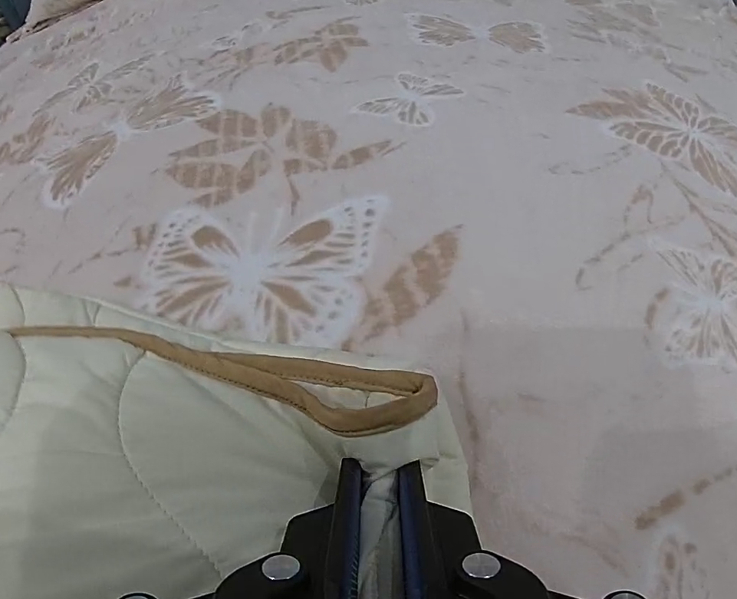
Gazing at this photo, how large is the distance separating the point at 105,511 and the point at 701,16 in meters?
0.841

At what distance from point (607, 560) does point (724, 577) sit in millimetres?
42

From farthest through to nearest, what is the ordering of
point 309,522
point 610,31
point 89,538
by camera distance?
1. point 610,31
2. point 89,538
3. point 309,522

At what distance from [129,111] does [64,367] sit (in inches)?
10.13

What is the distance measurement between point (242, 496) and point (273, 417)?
26mm

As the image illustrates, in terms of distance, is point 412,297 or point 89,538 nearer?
point 89,538

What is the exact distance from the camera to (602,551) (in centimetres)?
10.7

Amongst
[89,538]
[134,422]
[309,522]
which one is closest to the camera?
[309,522]

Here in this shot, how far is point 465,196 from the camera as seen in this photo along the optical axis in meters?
0.206

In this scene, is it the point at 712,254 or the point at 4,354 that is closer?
the point at 4,354

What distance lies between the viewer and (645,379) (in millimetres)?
140

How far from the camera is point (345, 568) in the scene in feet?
0.242

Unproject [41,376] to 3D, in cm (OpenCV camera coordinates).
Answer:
(-12.6, 2.6, 15.0)

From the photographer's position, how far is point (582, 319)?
15.8cm

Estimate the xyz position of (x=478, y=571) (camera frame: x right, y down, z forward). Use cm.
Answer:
(1.9, 4.5, 6.9)

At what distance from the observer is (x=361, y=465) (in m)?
0.117

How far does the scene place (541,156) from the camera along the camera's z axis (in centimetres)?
22.5

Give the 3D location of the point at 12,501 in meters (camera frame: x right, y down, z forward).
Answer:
(-0.124, 0.065, 0.119)

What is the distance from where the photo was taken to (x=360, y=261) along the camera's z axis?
0.186 metres

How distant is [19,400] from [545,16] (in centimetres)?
51.8

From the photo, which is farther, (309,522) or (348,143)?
(348,143)

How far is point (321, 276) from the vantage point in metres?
0.183

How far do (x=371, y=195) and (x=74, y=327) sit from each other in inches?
5.50
